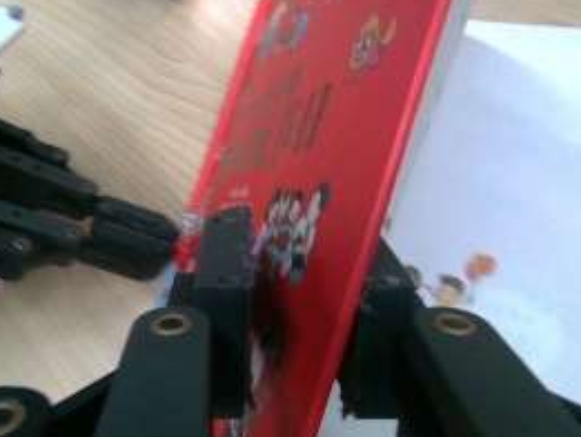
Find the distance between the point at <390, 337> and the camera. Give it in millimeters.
78

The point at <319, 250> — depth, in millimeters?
86

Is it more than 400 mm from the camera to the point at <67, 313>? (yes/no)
No

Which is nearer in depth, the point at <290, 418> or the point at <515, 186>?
point at <290, 418>

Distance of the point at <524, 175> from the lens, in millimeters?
200

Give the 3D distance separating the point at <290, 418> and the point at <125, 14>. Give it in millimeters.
276

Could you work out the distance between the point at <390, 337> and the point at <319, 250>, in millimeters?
19

